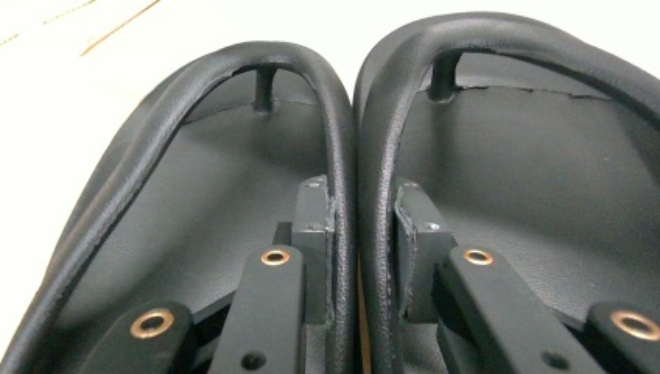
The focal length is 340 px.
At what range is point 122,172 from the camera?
0.113 meters

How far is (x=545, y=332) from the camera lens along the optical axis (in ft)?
0.167

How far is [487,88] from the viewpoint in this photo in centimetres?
18.8

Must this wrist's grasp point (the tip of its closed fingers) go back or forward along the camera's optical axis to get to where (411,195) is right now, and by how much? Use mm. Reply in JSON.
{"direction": "back", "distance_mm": 25}

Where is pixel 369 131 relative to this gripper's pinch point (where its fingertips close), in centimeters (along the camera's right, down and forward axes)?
(0.3, -2.2, -1.4)

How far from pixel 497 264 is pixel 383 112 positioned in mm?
51

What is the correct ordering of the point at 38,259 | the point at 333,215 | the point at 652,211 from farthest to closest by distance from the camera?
the point at 38,259 → the point at 652,211 → the point at 333,215

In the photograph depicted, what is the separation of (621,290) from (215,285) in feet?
0.492

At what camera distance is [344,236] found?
86 mm

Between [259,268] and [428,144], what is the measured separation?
0.131 m

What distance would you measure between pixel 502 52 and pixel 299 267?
0.092 m

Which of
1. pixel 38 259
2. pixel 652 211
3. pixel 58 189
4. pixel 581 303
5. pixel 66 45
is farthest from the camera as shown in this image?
pixel 66 45

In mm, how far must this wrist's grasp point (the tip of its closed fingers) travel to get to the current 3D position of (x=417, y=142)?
79

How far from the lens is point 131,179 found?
11.3cm

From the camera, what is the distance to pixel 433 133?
17.7 centimetres

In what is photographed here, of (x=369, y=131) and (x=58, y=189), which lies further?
(x=58, y=189)

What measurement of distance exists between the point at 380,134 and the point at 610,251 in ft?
0.345

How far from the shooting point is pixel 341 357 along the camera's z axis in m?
0.079

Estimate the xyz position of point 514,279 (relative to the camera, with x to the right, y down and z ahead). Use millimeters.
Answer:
(35, 17, 63)

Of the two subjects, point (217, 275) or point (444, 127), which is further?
point (444, 127)

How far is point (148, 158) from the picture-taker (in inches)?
4.62

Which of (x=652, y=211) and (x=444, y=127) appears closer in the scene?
(x=652, y=211)

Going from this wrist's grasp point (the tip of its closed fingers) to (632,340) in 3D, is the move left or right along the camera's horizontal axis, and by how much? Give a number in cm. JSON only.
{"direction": "right", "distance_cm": 3.8}

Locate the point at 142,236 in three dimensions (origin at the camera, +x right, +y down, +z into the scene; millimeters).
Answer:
(-89, 24, 161)

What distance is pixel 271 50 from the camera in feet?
0.489

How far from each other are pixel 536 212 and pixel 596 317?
3.98 inches

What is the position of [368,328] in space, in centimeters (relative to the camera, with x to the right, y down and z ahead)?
(0.9, 3.4, 8.1)
